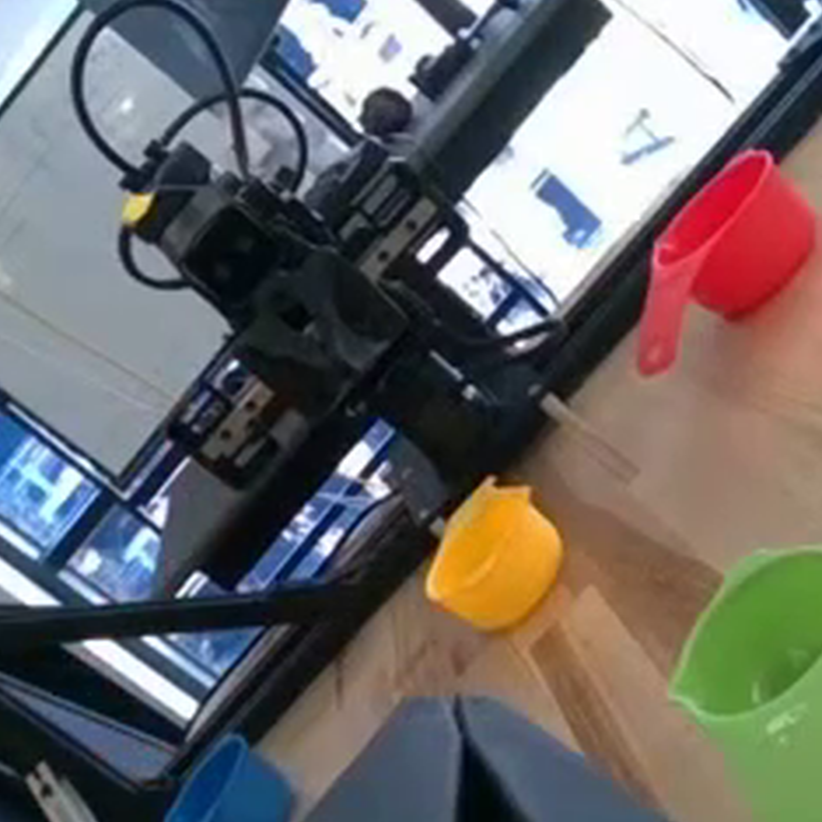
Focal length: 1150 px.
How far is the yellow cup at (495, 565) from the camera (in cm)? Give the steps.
Real size ≈ 7.5 cm
Opposite edges: (468, 619), (531, 494)
Apparent size = √((531 - 468)² + (619 - 494)²) = 140 px
Depth = focal length × real size / apparent size = 1150 × 7.5 / 140 = 61.6 cm
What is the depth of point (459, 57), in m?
1.279
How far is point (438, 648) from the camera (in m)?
0.653
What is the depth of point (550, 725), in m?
0.494
